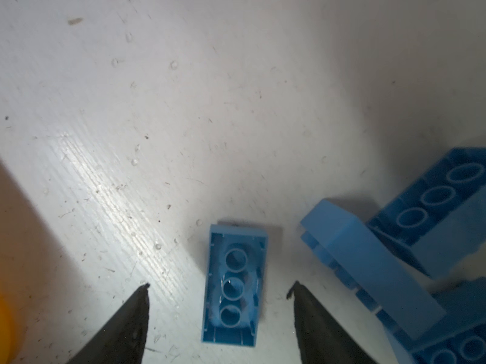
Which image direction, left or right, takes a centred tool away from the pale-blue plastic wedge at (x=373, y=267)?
left
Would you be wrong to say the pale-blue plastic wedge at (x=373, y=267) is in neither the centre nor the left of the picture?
no
